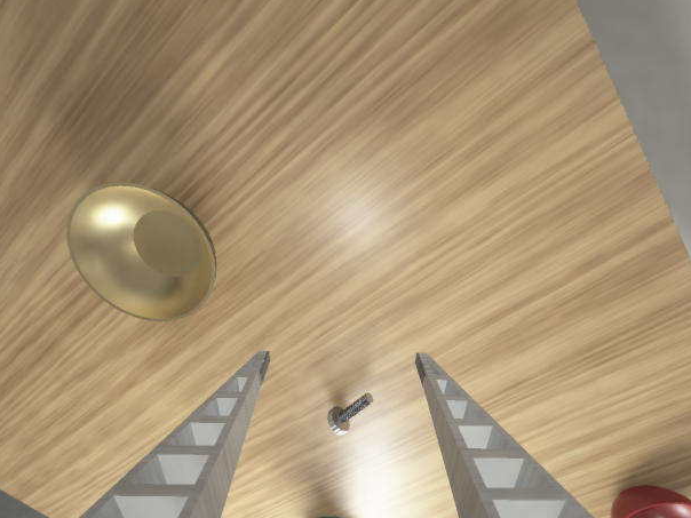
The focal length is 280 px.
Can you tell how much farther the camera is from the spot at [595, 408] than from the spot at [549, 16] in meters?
Approx. 0.129m.
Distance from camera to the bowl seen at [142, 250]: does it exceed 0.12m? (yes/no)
Yes.
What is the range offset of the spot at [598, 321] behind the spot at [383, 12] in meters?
Approx. 0.084m.
